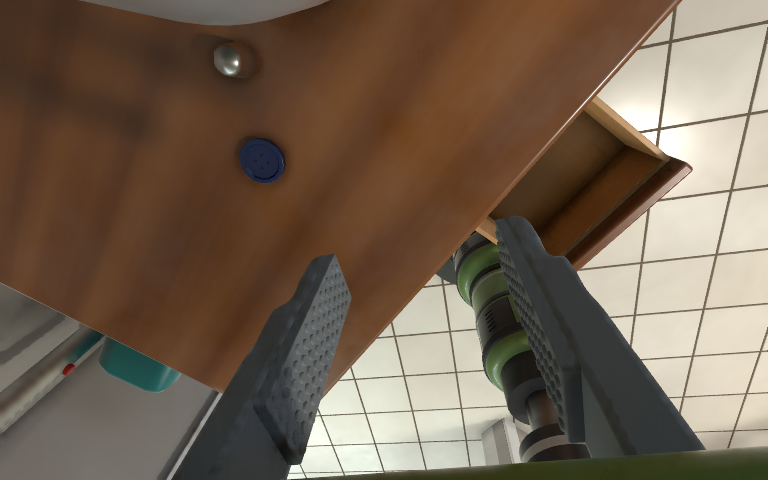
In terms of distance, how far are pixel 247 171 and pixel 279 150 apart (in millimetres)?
27

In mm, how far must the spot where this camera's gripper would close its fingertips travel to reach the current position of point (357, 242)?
116

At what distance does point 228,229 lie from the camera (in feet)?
0.86

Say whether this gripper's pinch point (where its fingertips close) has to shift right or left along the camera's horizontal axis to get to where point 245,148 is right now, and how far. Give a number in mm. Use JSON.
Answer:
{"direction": "left", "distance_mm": 102}

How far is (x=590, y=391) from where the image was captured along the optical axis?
62 millimetres

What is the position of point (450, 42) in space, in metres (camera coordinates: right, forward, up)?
(0.036, 0.196, 0.108)

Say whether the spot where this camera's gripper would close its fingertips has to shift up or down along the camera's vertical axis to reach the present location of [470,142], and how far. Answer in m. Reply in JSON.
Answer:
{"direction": "up", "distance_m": 0.064}

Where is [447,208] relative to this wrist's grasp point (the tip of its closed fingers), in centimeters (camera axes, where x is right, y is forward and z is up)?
(2.9, 9.4, 2.6)

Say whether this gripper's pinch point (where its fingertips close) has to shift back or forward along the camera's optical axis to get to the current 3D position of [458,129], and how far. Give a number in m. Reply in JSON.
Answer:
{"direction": "forward", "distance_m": 0.070}

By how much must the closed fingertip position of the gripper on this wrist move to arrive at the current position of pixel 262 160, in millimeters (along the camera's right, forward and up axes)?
(-93, 87, 57)

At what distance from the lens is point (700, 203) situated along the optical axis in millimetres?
1032

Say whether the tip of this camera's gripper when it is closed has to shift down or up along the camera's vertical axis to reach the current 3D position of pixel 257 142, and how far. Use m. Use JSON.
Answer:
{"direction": "up", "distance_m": 0.067}

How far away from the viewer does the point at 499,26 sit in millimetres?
190

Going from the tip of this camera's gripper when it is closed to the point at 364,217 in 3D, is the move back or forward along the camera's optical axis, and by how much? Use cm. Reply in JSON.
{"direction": "forward", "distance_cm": 10.2}

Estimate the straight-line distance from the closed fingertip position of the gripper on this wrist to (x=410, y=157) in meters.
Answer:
0.10

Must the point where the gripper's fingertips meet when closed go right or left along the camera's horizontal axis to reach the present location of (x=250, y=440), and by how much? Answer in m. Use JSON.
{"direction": "left", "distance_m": 0.042}

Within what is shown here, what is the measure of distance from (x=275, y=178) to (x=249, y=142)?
2.7cm

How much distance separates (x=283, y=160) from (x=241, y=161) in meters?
0.03

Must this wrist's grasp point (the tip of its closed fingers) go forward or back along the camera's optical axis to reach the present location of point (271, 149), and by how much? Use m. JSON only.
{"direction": "forward", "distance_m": 0.082}

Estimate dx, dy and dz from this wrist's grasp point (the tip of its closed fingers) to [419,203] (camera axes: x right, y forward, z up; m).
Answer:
(0.010, 0.094, 0.029)
